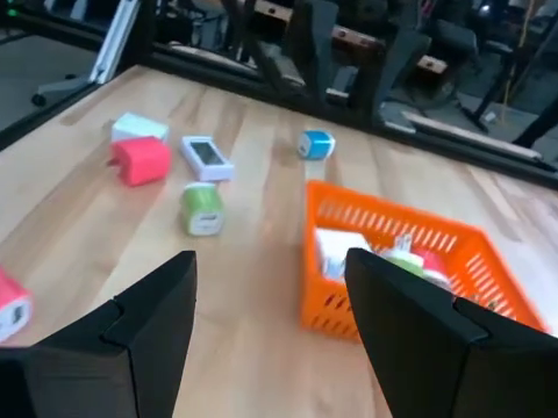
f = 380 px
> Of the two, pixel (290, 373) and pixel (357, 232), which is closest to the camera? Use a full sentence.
Comparing how far pixel (290, 373) and pixel (357, 232) are from the camera, the nearer is pixel (290, 373).
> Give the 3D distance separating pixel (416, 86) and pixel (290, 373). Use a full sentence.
Measured in 3D, the distance from pixel (416, 86) to pixel (290, 373) is 266 millimeters.
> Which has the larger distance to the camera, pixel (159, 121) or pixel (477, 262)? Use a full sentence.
Between pixel (159, 121) and pixel (477, 262), the object deeper in the scene is pixel (159, 121).
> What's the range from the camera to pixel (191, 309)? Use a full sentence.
Looking through the camera, pixel (191, 309) is about 96 millimeters away.
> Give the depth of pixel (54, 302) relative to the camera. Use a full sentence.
From where the picture was taken, pixel (54, 302) is about 215 millimeters away.
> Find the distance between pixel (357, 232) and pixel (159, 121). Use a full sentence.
Pixel (159, 121) lies at a distance from pixel (357, 232) of about 266 millimeters.
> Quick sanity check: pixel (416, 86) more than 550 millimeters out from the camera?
No
